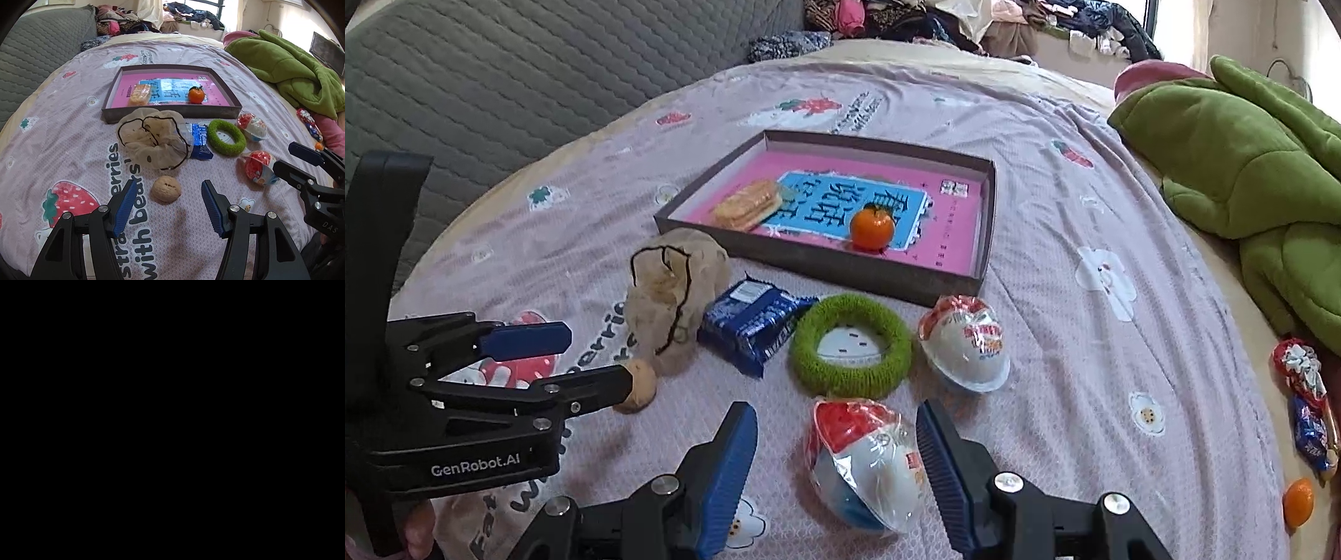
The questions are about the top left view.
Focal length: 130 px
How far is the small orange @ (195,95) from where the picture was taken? 0.278 m.
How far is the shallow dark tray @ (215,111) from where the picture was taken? 0.262 m.
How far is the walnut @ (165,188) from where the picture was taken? 0.145 m.
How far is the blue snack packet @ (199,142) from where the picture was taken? 0.189 m.
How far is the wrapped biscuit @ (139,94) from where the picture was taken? 0.257 m.
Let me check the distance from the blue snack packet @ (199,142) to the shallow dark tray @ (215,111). 0.113 m.
